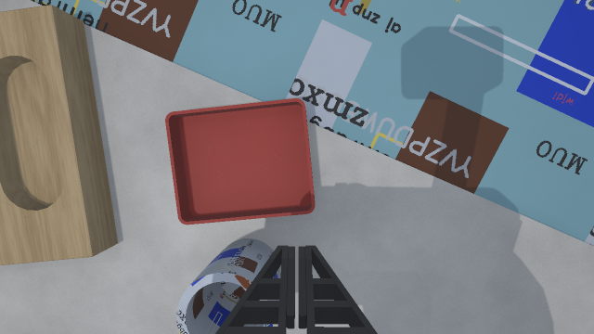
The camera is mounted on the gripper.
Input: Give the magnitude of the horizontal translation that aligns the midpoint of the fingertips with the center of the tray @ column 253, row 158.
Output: around 1.7 in
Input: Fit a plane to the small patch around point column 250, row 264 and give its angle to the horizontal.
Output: around 89°
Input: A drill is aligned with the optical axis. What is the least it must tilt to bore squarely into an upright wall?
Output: around 85°
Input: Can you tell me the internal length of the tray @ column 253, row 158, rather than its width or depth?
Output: around 3.0 in
